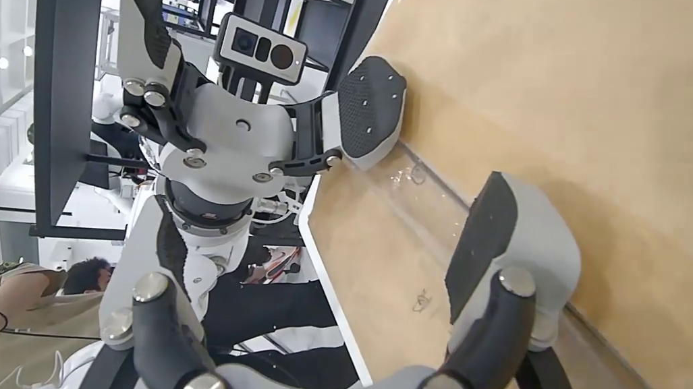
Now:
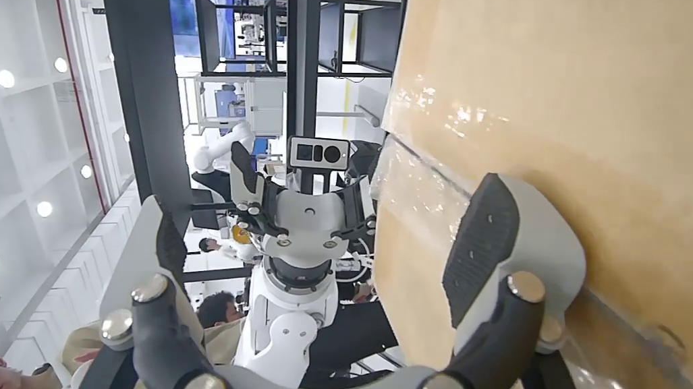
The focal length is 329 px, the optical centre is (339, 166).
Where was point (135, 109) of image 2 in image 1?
[51, 33]
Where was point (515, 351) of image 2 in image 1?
on the gripper
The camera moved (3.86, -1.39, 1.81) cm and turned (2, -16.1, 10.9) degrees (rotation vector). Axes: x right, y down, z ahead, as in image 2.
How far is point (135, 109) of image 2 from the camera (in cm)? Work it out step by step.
Match in image 1: (51, 33)
Lens distortion: too large to triangulate
Depth by eye ≈ 56.8 cm
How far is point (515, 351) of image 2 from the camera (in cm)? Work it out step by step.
Match in image 1: it moves with the camera, so can't triangulate
Depth by eye ≈ 6.3 cm
